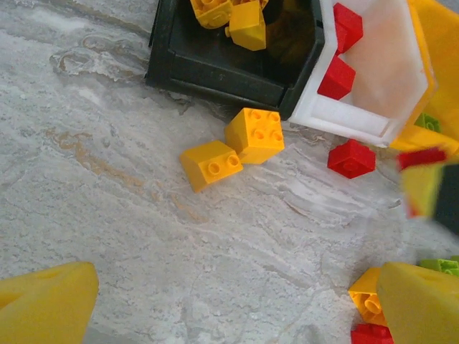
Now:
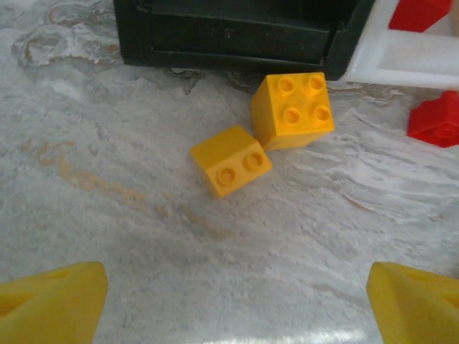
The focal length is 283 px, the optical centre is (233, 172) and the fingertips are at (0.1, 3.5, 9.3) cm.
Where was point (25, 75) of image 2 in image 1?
[58, 79]
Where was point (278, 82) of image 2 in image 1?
[251, 113]
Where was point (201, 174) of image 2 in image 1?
[188, 172]
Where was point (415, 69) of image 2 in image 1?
[332, 121]
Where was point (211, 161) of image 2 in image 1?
[202, 158]
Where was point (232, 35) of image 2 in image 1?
[223, 79]
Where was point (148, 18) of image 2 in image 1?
[172, 58]
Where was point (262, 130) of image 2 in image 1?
[235, 145]
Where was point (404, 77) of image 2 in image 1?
[326, 125]
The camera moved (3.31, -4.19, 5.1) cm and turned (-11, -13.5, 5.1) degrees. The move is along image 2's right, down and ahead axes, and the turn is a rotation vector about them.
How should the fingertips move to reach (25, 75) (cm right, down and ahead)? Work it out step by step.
In image 1: (58, 79)
Lens distortion: small
Without the rotation = (58, 79) rotated by (11, 13.5, -5.1) degrees = (121, 42)
Parallax in x = 121 - 25 = 96 px
Pixels from centre = 121 - 233 = -112 px
Depth = (focal length * move right - pixels from centre * move ahead) / parallax = (283 * 3.31 - (-112) * 5.1) / 96 = (936.73 - (-571.2)) / 96 = 1507.93 / 96 = 15.7 cm
Right of the camera: about -11.7 cm
Down from the camera: about -5.5 cm
From the fingertips = (right, down, depth) - fingertips = (-11.7, -5.5, 15.7) - (0.1, 3.5, 9.3) = (-11.8, -9.0, 6.4) cm
Would closing now pinch that exact spot? no
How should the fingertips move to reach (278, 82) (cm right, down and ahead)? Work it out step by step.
In image 1: (251, 113)
Lens distortion: small
Without the rotation = (251, 113) rotated by (11, 13.5, -5.1) degrees = (315, 44)
Parallax in y = 44 - 82 = -38 px
Pixels from centre = 44 - 172 = -128 px
Depth = (focal length * move down - pixels from centre * move ahead) / parallax = (283 * (-4.19) - (-128) * 5.1) / (-38) = (-1185.77 - (-652.8)) / (-38) = -532.97 / (-38) = 14.0 cm
Right of the camera = (x - centre x) * depth / focal length = (278 - 233) * 14.0 / 283 = 2.2 cm
Down from the camera = (y - centre y) * depth / focal length = (82 - 172) * 14.0 / 283 = -4.5 cm
From the fingertips = (right, down, depth) - fingertips = (2.2, -4.5, 14.0) - (0.1, 3.5, 9.3) = (2.1, -8.0, 4.7) cm
Would closing now pinch that exact spot? no
